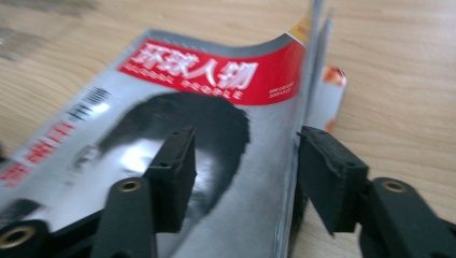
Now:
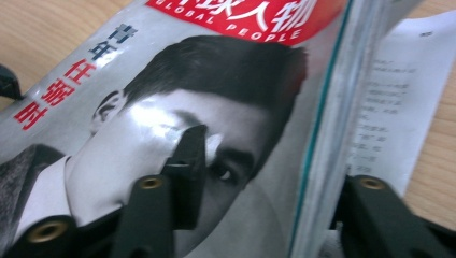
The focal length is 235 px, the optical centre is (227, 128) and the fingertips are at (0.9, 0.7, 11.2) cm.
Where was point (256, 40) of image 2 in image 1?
[207, 94]
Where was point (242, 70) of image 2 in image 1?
[196, 120]
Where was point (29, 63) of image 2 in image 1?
[15, 128]
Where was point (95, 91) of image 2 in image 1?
[72, 147]
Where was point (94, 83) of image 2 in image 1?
[71, 140]
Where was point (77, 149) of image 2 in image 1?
[55, 200]
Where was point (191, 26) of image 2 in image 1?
[155, 85]
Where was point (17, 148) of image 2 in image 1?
[1, 204]
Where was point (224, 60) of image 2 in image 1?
[181, 111]
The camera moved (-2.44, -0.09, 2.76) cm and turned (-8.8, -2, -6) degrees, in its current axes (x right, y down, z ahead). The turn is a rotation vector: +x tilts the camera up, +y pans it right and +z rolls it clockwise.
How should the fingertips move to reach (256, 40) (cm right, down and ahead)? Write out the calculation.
Match in image 1: (207, 94)
Lens distortion: small
Without the rotation = (207, 94) rotated by (8.8, 2, 6) degrees = (220, 55)
Disparity in x = 220 - 256 = -36 px
Pixels from centre = 220 - 227 = -7 px
Depth = (focal length * move right - pixels from centre * move ahead) / disparity = (235 * (-2.44) - (-7) * 2.76) / (-36) = (-573.4 - (-19.32)) / (-36) = -554.08 / (-36) = 15.4 cm
Right of the camera = (x - centre x) * depth / focal length = (256 - 227) * 15.4 / 235 = 1.9 cm
Down from the camera = (y - centre y) * depth / focal length = (40 - 128) * 15.4 / 235 = -5.8 cm
From the fingertips = (right, down, depth) - fingertips = (1.9, -5.8, 15.4) - (0.9, 0.7, 11.2) = (1.0, -6.5, 4.2) cm
Between the fingers? no
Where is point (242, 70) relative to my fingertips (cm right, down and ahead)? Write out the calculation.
Match in image 1: (196, 120)
Lens distortion: small
Without the rotation = (196, 120) rotated by (8.8, 2, 6) degrees = (207, 81)
Disparity in x = 207 - 242 = -35 px
Pixels from centre = 207 - 227 = -20 px
Depth = (focal length * move right - pixels from centre * move ahead) / disparity = (235 * (-2.44) - (-20) * 2.76) / (-35) = (-573.4 - (-55.2)) / (-35) = -518.2 / (-35) = 14.8 cm
Right of the camera = (x - centre x) * depth / focal length = (242 - 227) * 14.8 / 235 = 0.9 cm
Down from the camera = (y - centre y) * depth / focal length = (70 - 128) * 14.8 / 235 = -3.7 cm
From the fingertips = (right, down, depth) - fingertips = (0.9, -3.7, 14.8) - (0.9, 0.7, 11.2) = (0.0, -4.4, 3.6) cm
Between the fingers? no
